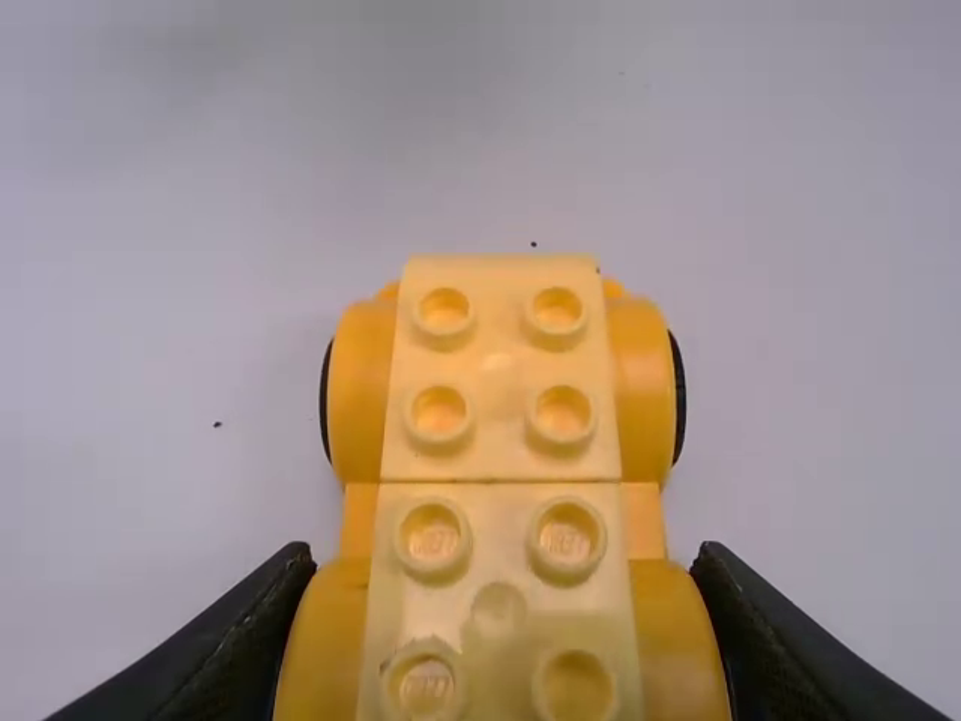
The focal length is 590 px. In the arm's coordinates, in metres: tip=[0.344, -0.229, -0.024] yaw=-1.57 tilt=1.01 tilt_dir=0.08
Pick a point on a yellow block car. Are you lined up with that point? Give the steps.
Yellow block car: pixel (503, 505)
Spot straight below the gripper: (496, 579)
Error right in the image ~ 0.004 m
Error up in the image ~ 0.004 m
Image right, in the arm's axes = (cos(yaw), sin(yaw)) = (cos(-1.57), sin(-1.57)) = (0.001, -1.000)
Image up, in the arm's axes = (-sin(yaw), cos(yaw)) = (1.000, 0.001)
Move = error right * image right + error up * image up = 0.004 * (0.001, -1.000) + 0.004 * (1.000, 0.001) = (0.004, -0.004) m
New position = tip + move = (0.344, -0.229) + (0.004, -0.004) = (0.348, -0.233) m
Length of the move = sqrt(0.004**2 + (-0.004)**2) = 0.006 m
Lined up (within 0.02 m)? 0.006 < 0.02, so yes
